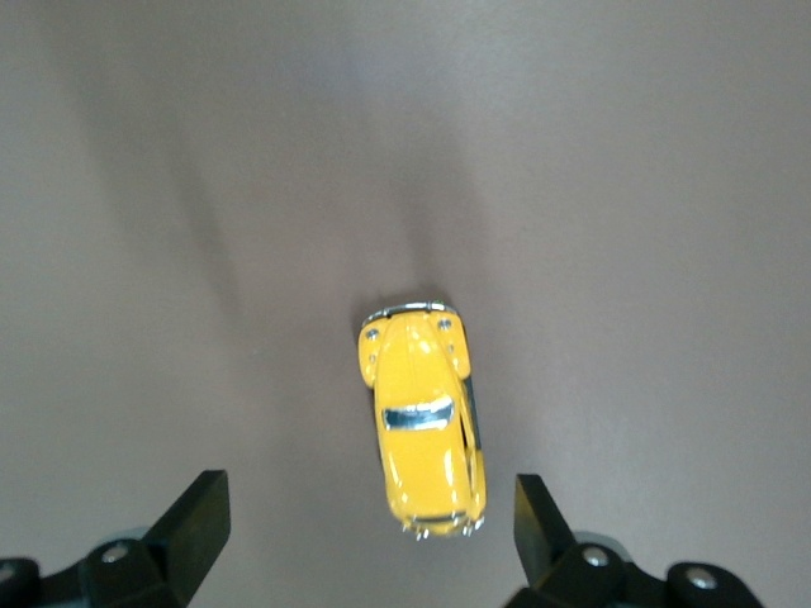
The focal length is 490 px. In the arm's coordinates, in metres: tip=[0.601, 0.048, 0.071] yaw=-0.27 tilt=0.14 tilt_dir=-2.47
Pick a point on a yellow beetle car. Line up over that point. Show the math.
Yellow beetle car: at (422, 424)
Going straight down, the gripper lands at: (389, 429)
Offset right in the image ≈ 0.014 m
Offset up in the image ≈ 0.003 m
Image right, in the arm's axes = (cos(yaw), sin(yaw)) = (cos(-0.27), sin(-0.27)) = (0.964, -0.267)
Image up, in the arm's axes = (-sin(yaw), cos(yaw)) = (0.267, 0.964)
Move = offset right · image right + offset up · image up = 0.014 · (0.964, -0.267) + 0.003 · (0.267, 0.964) = (0.014, -0.001) m
Target = tip + move = (0.601, 0.048) + (0.014, -0.001) = (0.615, 0.047) m
Distance to move = √(0.014² + (-0.001)²) = 0.014 m
Already lined up (within 0.02 m)? 0.014 < 0.02, so yes
